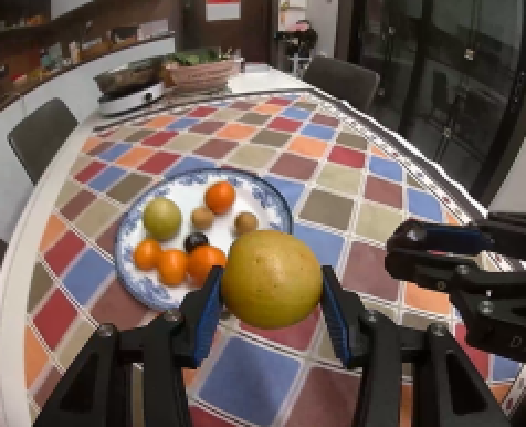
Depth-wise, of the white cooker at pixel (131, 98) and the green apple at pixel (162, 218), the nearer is the green apple.
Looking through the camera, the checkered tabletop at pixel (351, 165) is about thirty-eight centimetres away.
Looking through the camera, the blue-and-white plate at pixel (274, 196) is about thirty centimetres away.
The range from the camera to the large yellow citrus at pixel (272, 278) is nine centimetres.
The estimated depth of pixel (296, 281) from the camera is nine centimetres.
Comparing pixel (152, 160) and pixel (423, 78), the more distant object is pixel (423, 78).
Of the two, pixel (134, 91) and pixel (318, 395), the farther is pixel (134, 91).
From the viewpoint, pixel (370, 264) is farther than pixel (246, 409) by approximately ten centimetres.
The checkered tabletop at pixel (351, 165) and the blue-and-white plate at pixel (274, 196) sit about seventeen centimetres from each other.
